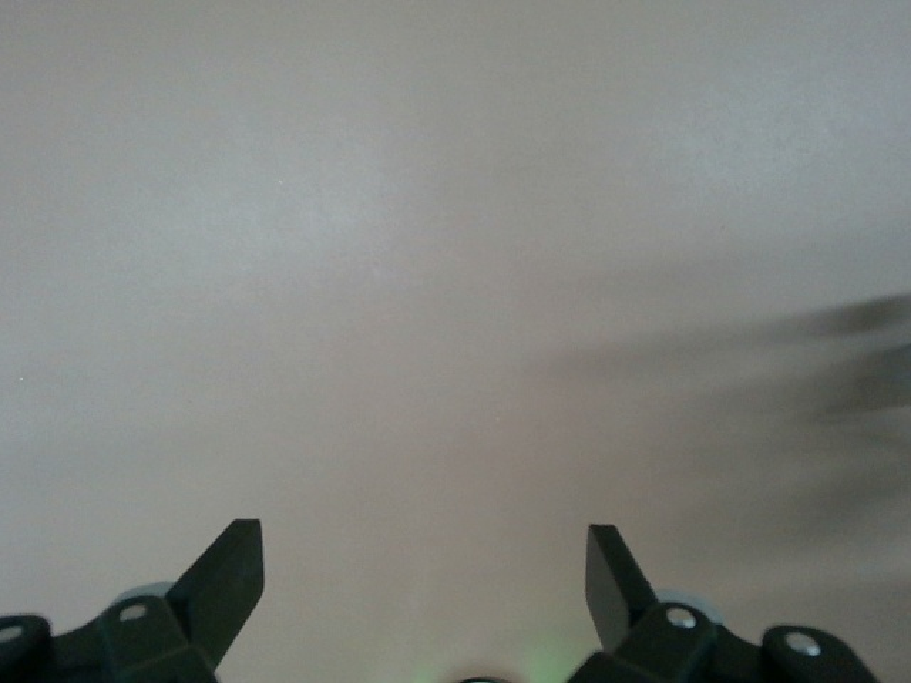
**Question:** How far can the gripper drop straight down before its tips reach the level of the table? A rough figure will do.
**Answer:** 45 centimetres

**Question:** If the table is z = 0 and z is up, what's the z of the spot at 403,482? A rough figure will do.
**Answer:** 0 centimetres

